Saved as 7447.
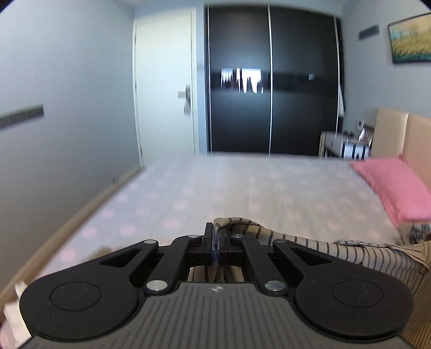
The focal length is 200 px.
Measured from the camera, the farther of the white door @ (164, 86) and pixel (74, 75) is the white door @ (164, 86).
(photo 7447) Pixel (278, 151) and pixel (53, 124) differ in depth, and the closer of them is pixel (53, 124).
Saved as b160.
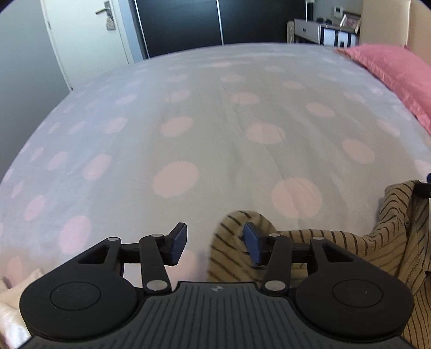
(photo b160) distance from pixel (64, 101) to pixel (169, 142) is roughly 0.81 m
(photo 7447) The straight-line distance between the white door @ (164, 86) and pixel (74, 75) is 1.22 m.
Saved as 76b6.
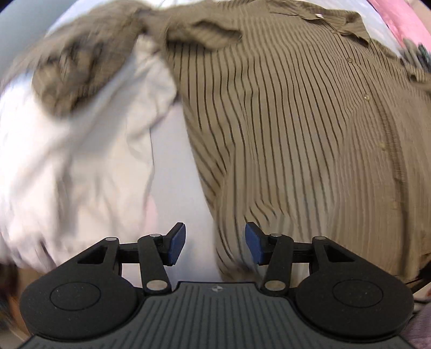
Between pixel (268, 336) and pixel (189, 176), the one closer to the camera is pixel (268, 336).
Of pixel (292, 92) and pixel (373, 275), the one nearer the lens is pixel (373, 275).
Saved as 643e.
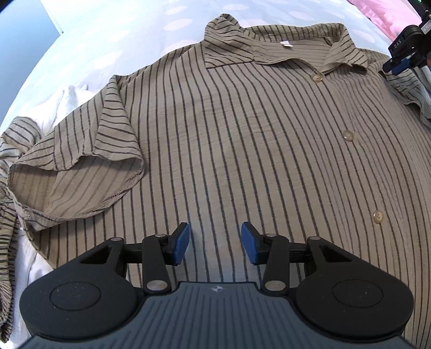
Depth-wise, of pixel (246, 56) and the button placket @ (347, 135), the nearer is the button placket @ (347, 135).
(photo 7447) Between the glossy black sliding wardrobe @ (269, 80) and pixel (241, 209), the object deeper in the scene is the glossy black sliding wardrobe @ (269, 80).
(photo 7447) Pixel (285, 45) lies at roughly 1.90 m from the camera.
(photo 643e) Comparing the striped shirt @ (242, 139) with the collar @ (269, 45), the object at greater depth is the collar.
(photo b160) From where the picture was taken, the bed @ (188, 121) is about 0.39 m away.
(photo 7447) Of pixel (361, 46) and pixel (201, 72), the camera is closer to pixel (361, 46).
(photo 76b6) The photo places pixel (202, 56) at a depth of 0.26 m.
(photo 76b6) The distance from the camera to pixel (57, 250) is 0.18 m.
